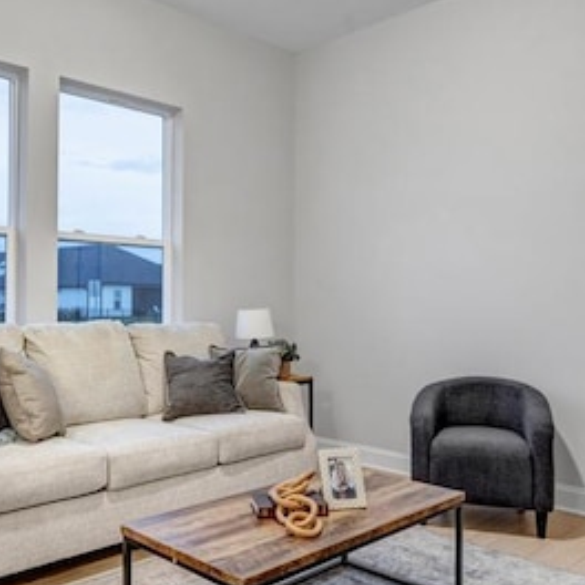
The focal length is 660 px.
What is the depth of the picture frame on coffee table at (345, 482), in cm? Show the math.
Edge pixels: (342, 447), (342, 510)
Actual span ≈ 21.7 cm
Span in the image = 510 − 447 = 63 px
Distance = focal length × actual span / span in the image = 660 × 21.7 / 63 = 227.3 cm
